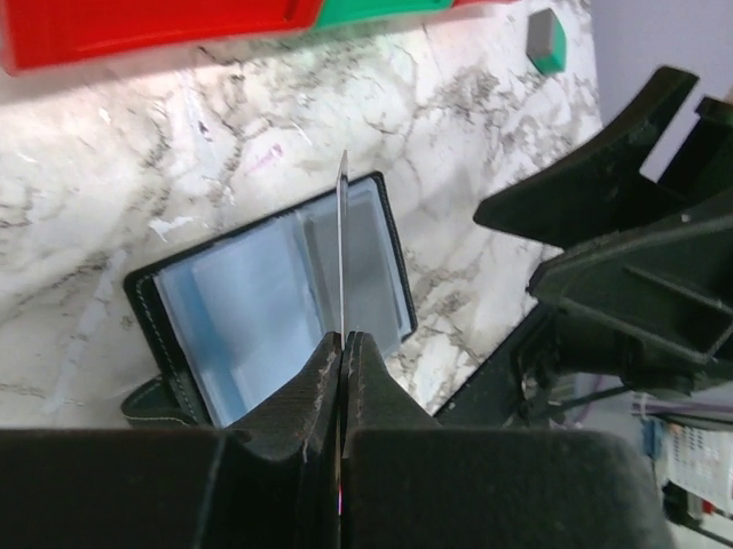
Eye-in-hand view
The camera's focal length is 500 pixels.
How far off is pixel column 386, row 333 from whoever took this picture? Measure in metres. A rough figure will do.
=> Approximately 0.29 metres
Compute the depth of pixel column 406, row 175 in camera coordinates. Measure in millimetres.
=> Approximately 316 millimetres
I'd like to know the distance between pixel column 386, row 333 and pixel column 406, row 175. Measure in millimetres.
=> Approximately 103 millimetres
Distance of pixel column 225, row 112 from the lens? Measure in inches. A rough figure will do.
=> Approximately 8 inches
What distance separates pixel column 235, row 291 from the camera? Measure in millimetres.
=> Approximately 203 millimetres
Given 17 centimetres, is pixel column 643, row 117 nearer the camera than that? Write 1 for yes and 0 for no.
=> 0
